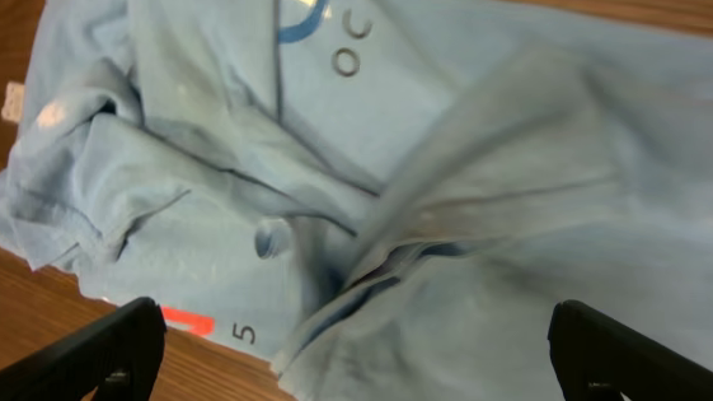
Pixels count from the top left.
**Looking at the image, how far left or right of the fingertips is the small white tag? Report lengths in centimetres. No need to be exact. Use a full sentence.**
Seen from the wrist camera, the small white tag is offset from the fingertips by 25 centimetres left.

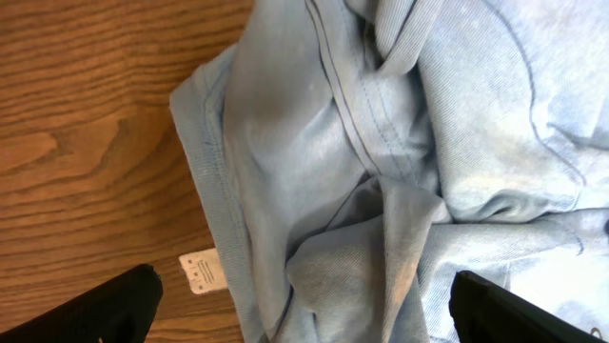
**Looking at the image, how far left or right of the fingertips is the small white tag? Report lengths in centimetres. No need to be exact. Use a full sentence.**
Seen from the wrist camera, the small white tag is offset from the fingertips by 6 centimetres left.

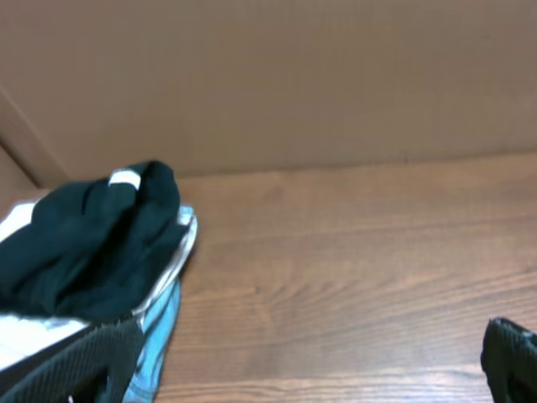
**Looking at the image, how far left or right of the fingertips is the black garment seen at (76,268)? Report lengths in centimetres. No need to be exact. Use a full sentence.**
Seen from the wrist camera, the black garment seen at (76,268) is offset from the fingertips by 23 centimetres left.

